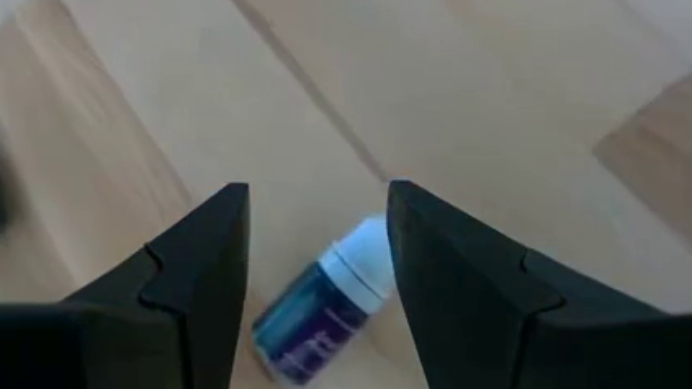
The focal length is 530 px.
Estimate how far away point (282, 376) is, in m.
0.135
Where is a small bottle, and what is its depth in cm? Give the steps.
Position in the image: (341, 290)
Edge pixels: (304, 270), (361, 326)
Size in pixels = sqrt((361 - 304)^2 + (326 - 270)^2) = 80 px
Actual size ≈ 1.8 cm
Depth = focal length * actual size / size in pixels = 530 * 1.8 / 80 = 11.9 cm
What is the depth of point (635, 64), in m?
0.128
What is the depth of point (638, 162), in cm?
12.4
